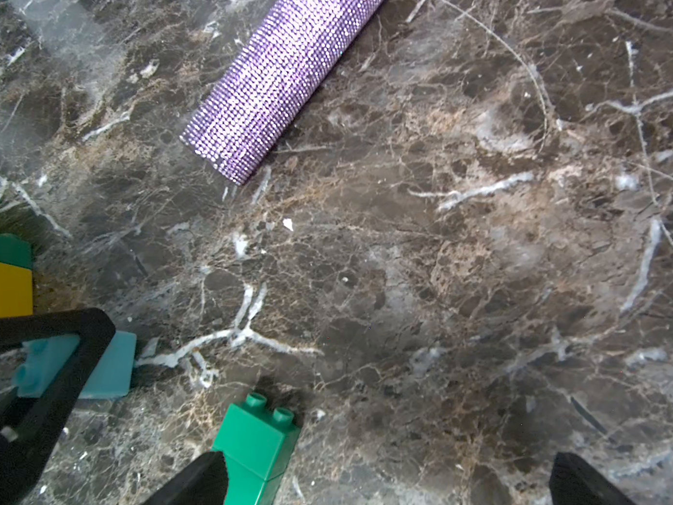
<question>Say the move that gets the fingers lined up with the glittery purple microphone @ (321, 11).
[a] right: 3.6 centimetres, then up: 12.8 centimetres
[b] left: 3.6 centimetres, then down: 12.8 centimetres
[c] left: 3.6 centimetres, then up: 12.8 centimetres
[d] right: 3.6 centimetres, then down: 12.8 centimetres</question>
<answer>c</answer>
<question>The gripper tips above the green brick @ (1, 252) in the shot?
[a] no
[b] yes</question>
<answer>a</answer>
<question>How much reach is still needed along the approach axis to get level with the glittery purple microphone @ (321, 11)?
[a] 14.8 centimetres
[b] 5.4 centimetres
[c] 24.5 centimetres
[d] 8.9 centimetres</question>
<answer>a</answer>
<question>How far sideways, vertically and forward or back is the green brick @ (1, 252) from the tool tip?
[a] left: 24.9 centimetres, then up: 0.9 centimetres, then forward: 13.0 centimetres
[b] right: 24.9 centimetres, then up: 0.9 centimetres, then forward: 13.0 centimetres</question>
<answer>a</answer>
